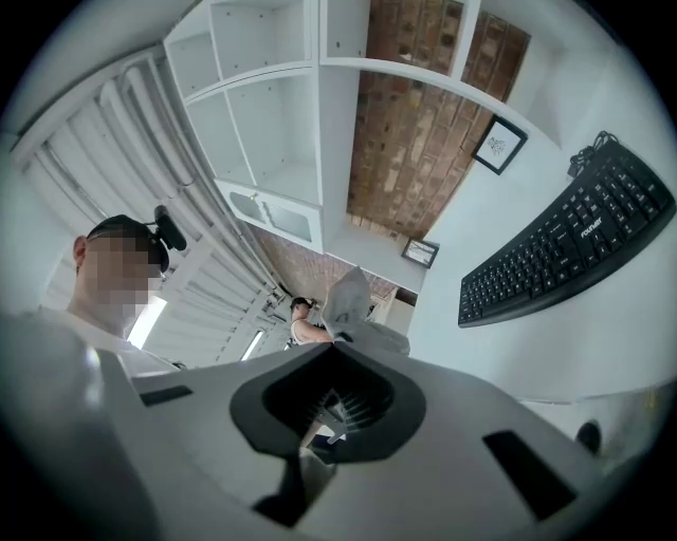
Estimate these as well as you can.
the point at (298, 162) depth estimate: 27.2 in
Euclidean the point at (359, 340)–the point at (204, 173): 67.0 in
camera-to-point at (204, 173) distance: 41.1 in
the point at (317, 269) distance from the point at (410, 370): 73.9 in
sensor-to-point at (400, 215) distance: 30.6 in
